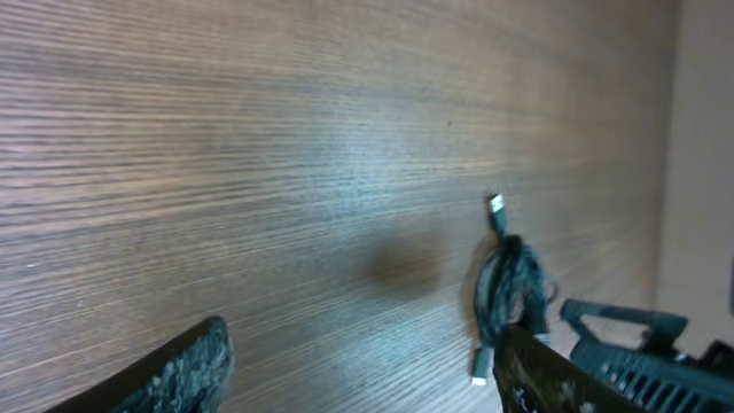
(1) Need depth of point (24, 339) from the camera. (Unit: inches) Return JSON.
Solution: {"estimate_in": 5.0}
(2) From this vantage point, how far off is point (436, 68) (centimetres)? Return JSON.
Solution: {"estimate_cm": 25.1}
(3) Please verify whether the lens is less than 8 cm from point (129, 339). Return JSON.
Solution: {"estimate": false}
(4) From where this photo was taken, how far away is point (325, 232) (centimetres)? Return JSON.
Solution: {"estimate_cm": 20.3}
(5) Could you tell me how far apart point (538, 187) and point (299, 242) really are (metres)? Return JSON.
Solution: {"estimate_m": 0.266}
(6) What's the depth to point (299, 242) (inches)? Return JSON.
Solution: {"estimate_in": 7.6}
